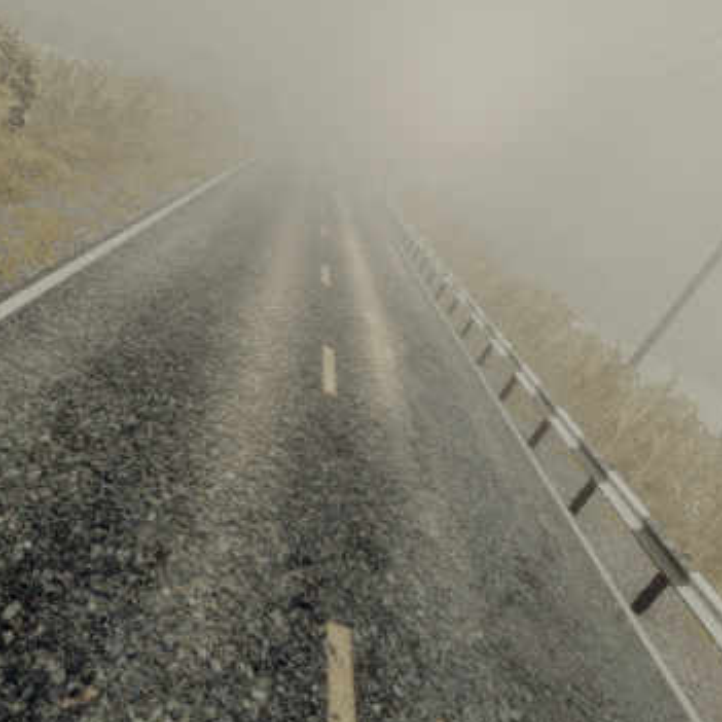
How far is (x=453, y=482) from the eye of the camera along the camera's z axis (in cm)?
789

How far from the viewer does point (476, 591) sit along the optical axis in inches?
233

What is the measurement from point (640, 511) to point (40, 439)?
6.65m

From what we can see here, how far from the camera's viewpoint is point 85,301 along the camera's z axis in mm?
7246

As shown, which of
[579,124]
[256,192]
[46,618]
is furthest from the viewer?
[579,124]

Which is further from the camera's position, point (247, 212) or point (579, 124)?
point (579, 124)

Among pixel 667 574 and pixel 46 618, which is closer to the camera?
pixel 46 618

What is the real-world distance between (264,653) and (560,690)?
8.68 ft

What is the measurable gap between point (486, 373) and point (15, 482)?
39.6ft

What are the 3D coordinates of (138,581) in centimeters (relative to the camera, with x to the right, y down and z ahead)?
(-138, 136, 388)

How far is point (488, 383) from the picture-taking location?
14206 mm

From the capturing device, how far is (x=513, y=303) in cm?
2090

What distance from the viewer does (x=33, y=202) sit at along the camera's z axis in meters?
10.0

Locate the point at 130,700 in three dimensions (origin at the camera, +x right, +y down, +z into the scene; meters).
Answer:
(-1.17, 1.71, 3.16)

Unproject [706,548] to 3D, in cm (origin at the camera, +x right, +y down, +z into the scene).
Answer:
(495, 275, 1039)

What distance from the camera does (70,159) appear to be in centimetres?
1334

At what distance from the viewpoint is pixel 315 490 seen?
5969 millimetres

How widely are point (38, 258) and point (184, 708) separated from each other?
661 cm

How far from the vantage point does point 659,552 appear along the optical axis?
7624 mm

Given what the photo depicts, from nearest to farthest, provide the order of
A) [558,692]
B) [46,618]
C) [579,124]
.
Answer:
[46,618] → [558,692] → [579,124]

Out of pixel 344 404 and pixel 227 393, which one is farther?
pixel 344 404

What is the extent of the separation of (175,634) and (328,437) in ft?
11.8
